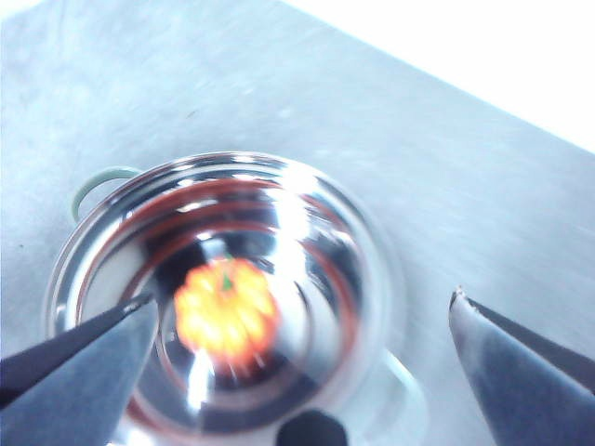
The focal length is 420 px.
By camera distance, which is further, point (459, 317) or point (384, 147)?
point (384, 147)

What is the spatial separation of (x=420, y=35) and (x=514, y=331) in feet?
1.897

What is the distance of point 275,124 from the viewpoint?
0.540 metres

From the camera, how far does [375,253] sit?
30.1 centimetres

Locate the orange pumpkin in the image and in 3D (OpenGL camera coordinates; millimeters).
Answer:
[227, 311], at (-57, -66, -306)

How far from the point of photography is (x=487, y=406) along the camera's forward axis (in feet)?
0.352

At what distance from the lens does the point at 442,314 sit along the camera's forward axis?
0.425 m

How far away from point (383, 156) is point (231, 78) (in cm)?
23.5

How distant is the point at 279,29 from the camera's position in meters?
0.634

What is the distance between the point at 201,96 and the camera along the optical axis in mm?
556

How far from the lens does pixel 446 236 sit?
47.0 cm

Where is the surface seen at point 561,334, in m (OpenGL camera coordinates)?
(0.257, -0.113, -0.420)

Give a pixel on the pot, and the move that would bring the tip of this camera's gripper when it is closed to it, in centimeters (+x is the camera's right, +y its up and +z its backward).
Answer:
(311, 233), offset (0.6, 1.6, -22.2)

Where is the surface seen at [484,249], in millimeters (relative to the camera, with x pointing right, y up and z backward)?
(198, -31, -464)

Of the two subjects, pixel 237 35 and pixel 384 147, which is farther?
pixel 237 35

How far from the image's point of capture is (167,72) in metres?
0.575

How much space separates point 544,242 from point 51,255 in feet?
1.735

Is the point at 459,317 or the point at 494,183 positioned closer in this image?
the point at 459,317

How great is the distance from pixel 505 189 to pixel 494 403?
0.455m
